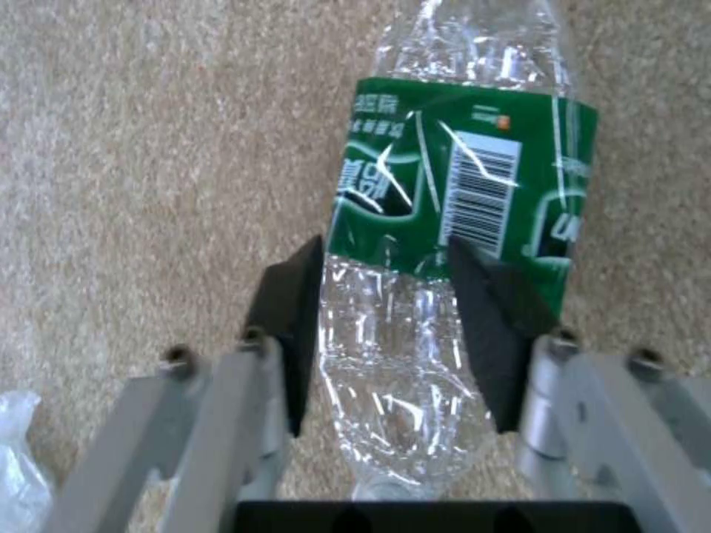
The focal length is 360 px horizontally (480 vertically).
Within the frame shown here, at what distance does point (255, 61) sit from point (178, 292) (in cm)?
9.8

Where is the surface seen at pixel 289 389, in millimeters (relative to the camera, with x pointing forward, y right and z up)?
(86, -16, -22)

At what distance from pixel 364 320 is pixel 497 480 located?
67mm

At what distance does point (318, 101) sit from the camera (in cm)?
16.1

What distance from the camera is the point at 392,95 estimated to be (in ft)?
0.40

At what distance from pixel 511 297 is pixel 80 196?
23.9cm

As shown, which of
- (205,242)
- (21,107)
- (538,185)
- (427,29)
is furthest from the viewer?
(21,107)

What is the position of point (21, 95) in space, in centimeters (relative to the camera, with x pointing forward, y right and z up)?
(22.5, -21.1, 8.0)

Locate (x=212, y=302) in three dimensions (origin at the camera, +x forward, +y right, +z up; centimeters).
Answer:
(18.3, -7.3, -1.5)

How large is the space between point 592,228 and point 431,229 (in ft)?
0.20

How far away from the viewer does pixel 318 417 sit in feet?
0.54

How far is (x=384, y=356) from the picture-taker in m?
0.14

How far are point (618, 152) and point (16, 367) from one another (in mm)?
343

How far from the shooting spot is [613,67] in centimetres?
12.5

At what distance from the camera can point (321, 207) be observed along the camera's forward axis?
6.40 inches

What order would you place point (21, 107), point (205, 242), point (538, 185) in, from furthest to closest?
1. point (21, 107)
2. point (205, 242)
3. point (538, 185)

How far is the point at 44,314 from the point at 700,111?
0.34 m

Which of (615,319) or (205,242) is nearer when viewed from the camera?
(615,319)

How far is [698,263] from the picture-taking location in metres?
0.12

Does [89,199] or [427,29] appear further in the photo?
[89,199]

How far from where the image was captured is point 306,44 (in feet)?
0.53

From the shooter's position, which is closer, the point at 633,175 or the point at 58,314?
the point at 633,175

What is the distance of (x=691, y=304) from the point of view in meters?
0.12
